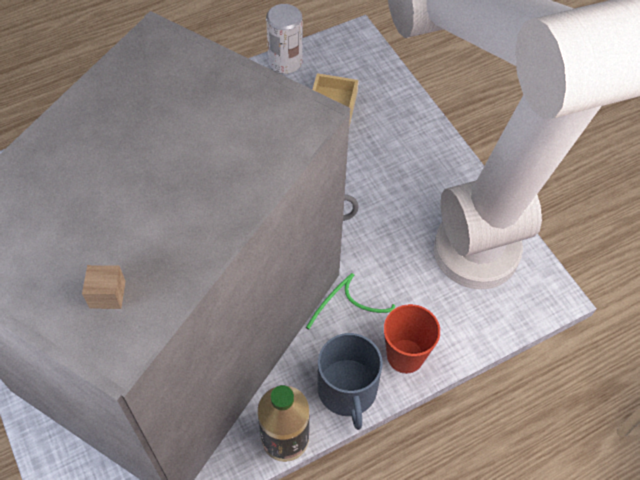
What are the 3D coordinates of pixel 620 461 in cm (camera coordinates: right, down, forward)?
(77.8, 57.4, 211.8)

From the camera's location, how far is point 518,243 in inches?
52.87

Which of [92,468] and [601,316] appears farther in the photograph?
[601,316]

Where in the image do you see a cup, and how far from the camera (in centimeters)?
(410, 337), 127.6 centimeters

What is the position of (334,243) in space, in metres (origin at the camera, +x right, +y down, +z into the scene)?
(0.022, 0.005, 1.225)

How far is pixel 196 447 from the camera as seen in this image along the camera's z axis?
1.10 metres

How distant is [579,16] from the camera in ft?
2.77

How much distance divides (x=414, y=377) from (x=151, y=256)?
52.8 centimetres

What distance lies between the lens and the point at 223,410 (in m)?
1.13

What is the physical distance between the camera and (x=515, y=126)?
1.01 m

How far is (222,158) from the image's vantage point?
96.1 centimetres

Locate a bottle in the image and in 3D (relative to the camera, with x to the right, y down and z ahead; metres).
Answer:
(284, 423), at (-0.047, 0.241, 1.074)

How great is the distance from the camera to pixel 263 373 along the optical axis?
122.4 centimetres

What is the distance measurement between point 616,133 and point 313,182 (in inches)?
77.54

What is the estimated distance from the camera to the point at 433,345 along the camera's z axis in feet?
3.90

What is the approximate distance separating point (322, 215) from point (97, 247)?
1.066 feet

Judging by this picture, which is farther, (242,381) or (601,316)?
(601,316)

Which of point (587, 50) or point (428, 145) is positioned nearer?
point (587, 50)

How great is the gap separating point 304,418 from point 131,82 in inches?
19.26
